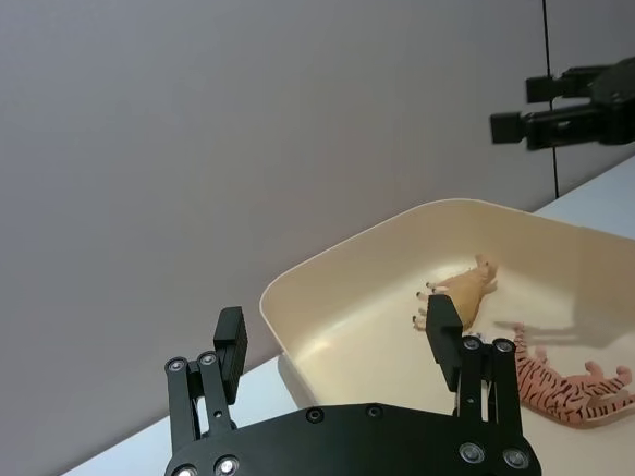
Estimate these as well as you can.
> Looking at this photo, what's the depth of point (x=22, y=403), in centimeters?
33.4 cm
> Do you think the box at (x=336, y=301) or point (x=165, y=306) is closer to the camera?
point (x=165, y=306)
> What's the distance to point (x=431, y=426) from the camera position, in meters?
0.115 m
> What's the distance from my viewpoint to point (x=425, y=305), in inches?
17.0 in
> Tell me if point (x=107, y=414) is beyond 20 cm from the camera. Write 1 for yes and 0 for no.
1
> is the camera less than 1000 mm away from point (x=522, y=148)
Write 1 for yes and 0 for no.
1
